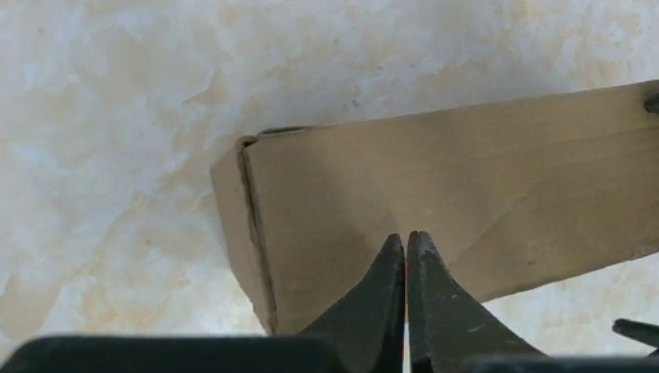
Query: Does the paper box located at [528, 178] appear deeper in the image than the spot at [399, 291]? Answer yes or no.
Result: Yes
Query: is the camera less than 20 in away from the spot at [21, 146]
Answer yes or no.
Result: Yes
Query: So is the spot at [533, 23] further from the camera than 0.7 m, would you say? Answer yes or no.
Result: No
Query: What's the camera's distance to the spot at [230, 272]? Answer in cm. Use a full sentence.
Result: Measured from the camera, the spot at [230, 272] is 34.0 cm away.
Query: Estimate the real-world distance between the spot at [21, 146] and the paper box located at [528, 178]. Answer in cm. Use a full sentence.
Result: The direct distance between the spot at [21, 146] and the paper box located at [528, 178] works out to 26.2 cm.
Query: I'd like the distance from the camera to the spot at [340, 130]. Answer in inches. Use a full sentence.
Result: The distance between the lens and the spot at [340, 130] is 6.6 in.
